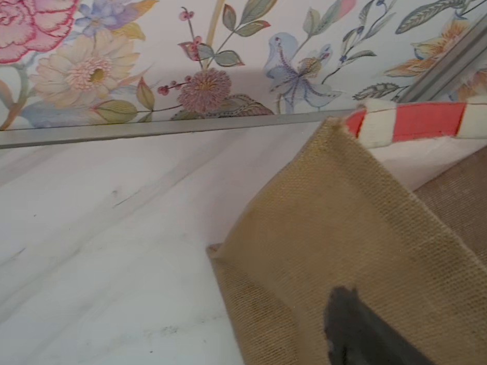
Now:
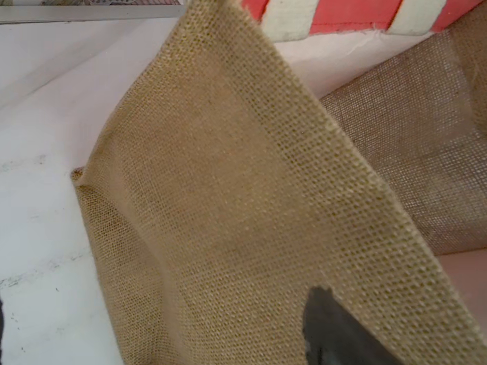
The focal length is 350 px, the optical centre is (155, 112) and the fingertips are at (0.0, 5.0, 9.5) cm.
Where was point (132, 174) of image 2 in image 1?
[275, 239]
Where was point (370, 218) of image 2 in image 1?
[448, 255]
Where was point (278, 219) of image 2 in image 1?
[388, 264]
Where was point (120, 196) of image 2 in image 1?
[255, 263]
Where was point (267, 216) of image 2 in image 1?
[379, 262]
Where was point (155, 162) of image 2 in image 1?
[289, 231]
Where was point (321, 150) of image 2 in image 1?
[409, 213]
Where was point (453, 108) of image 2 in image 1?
out of view
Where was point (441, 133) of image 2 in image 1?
out of view
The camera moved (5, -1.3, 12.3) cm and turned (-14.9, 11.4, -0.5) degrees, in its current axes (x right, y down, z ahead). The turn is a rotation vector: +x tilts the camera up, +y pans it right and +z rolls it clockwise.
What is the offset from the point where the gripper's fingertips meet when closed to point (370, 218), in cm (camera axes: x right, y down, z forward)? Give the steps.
Same point in image 1: (448, 255)
Lens distortion: small, but non-square pixels can throw off triangulation
Estimated depth: about 11.3 cm
Right of the camera: about 7.0 cm
Down from the camera: about 3.2 cm
Offset = (right, down, depth) - fingertips = (7.0, 3.2, 11.3) - (0.0, 5.0, 9.5) = (7.0, -1.8, 1.8) cm
Between the fingers? no
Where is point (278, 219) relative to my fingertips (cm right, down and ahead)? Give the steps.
Same point in image 1: (388, 264)
Lens distortion: small, but non-square pixels can throw off triangulation
Estimated depth: about 13.7 cm
Right of the camera: about 4.8 cm
Down from the camera: about 4.0 cm
Offset = (right, down, depth) - fingertips = (4.8, 4.0, 13.7) - (0.0, 5.0, 9.5) = (4.8, -1.0, 4.2) cm
Between the fingers? no
